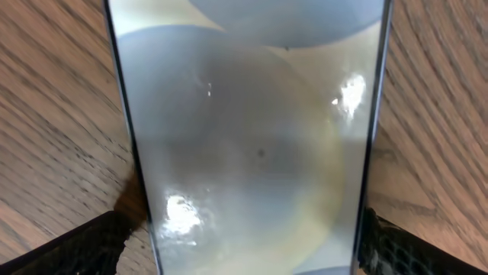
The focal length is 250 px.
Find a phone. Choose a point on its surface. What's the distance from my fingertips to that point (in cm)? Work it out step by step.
Where the fingertips would meet: pixel (242, 225), depth ≈ 9.5 cm
Phone: pixel (249, 75), depth ≈ 7.9 cm
Forward = object depth - fingertip depth = 7.9 - 9.5 = -1.6 cm
Right of the fingertips ≈ 0.3 cm
Down from the fingertips ≈ -5.4 cm
Straight-line distance = √(forward² + right² + down²) = √((-1.6)² + 0.3² + (-5.4)²) = 5.6 cm
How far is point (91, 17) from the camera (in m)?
0.074
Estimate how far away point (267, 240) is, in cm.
9.9
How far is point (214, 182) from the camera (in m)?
0.091
